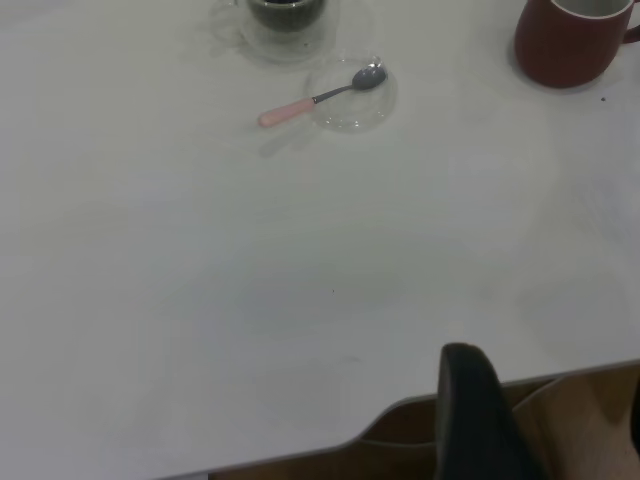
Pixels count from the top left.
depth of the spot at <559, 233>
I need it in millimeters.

I'd estimate 523 mm.

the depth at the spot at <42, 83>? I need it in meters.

About 0.609 m.

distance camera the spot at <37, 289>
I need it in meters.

Looks like 0.514 m.

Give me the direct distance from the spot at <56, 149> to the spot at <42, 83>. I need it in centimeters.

My estimate is 8.3 cm.

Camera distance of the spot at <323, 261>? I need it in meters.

Looks like 0.518 m.

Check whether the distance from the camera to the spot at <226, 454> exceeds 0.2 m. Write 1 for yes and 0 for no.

1

